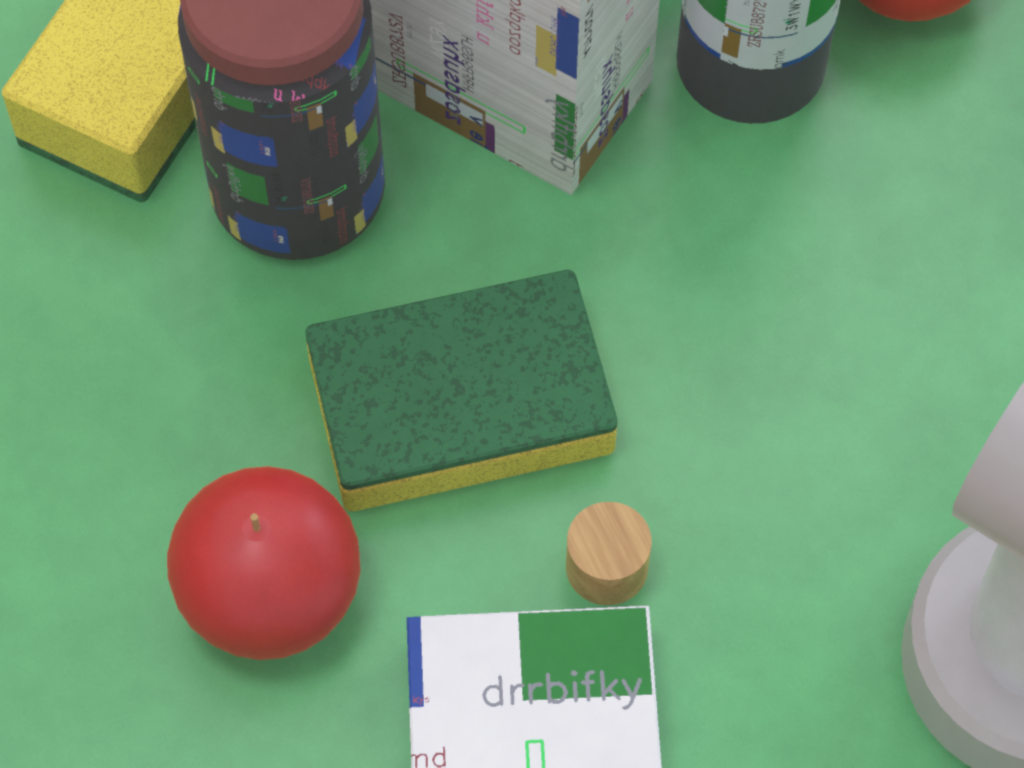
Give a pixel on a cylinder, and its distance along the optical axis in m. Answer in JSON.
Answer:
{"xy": [608, 553], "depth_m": 0.964}

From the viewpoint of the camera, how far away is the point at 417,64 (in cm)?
103.9

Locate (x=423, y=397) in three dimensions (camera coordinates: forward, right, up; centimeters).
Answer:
(98.9, -3.2, -0.5)

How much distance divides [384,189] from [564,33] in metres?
0.13

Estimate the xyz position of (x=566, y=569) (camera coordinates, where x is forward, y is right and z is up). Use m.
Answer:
(0.985, 0.020, -0.067)

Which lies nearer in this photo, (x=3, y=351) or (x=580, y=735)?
(x=580, y=735)

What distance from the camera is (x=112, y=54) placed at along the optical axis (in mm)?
1037

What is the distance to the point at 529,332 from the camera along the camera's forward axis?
3.283 ft

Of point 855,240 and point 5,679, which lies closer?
point 5,679

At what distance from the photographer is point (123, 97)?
102.9 cm

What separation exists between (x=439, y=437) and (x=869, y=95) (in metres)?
0.23

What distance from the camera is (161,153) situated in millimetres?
1046

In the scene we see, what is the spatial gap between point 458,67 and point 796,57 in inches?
5.07

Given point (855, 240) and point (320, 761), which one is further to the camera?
point (855, 240)

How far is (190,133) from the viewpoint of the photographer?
41.95 inches

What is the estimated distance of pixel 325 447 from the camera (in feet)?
3.31

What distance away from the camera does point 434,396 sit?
98.9cm

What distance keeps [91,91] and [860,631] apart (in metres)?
0.35
